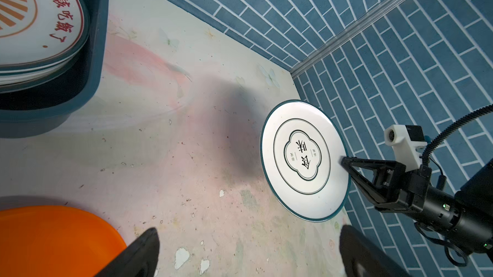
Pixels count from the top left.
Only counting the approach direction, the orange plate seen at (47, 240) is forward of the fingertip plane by 38 millimetres.
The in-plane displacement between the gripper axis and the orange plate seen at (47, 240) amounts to 165 millimetres to the left and 58 millimetres down.
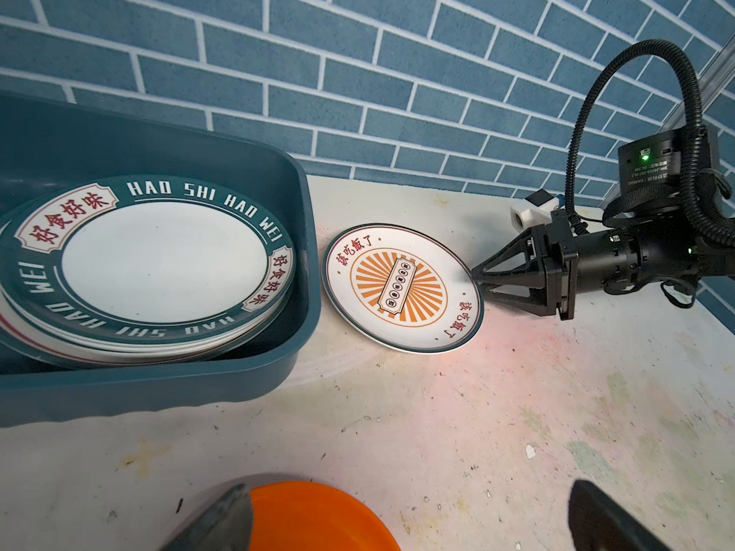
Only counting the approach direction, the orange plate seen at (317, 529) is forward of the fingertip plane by 57 millimetres.
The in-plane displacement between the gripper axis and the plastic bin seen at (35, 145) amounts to 310 millimetres to the left and 83 millimetres up.
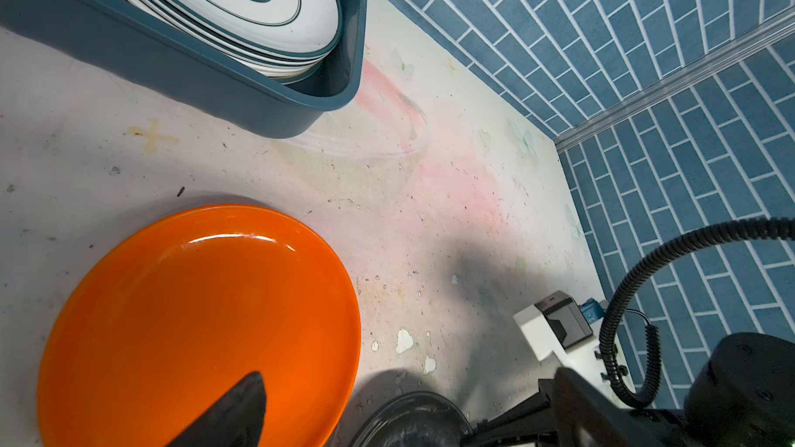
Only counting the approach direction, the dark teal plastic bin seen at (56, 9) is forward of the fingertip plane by 98 millimetres.
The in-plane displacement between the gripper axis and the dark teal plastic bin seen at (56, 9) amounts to 155 millimetres to the left and 106 millimetres up.
